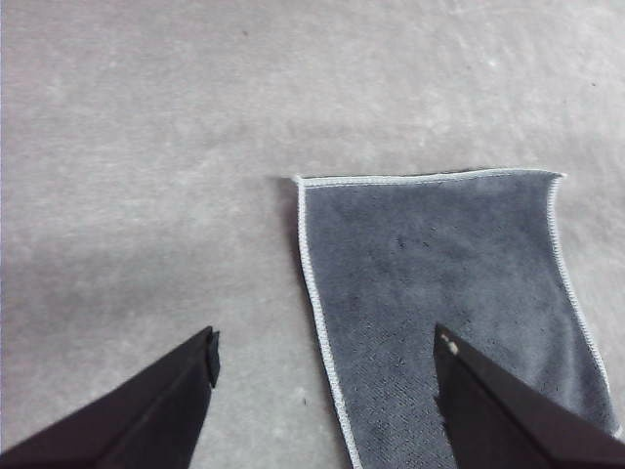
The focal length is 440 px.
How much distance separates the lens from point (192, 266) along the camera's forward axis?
0.24 metres

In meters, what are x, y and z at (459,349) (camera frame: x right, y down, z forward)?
(0.033, 0.029, 0.110)

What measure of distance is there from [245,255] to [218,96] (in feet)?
0.35

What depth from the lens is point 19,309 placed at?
0.20 meters

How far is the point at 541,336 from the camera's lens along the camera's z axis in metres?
0.36

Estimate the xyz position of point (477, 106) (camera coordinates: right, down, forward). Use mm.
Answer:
(144, -120, 423)

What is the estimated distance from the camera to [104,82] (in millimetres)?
253

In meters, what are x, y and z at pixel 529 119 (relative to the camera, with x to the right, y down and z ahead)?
(0.211, -0.118, 0.460)

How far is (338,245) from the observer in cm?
29.1

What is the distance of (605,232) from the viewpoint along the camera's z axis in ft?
1.51

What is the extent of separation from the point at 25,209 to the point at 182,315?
8.9 centimetres

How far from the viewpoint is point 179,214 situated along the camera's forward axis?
24.8cm

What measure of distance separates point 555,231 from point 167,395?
40.4 centimetres

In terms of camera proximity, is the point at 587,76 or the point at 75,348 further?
the point at 587,76

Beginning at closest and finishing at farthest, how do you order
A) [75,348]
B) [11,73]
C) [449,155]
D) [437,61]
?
[75,348] < [11,73] < [449,155] < [437,61]

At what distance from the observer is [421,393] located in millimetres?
278

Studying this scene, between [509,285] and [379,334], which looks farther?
[509,285]

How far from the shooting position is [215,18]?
0.31 meters

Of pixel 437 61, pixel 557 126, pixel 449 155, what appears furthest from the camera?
pixel 557 126

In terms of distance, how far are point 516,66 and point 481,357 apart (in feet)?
1.53

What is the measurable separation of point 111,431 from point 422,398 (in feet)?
0.77

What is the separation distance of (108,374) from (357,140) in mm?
224

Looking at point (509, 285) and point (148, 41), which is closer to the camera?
point (148, 41)
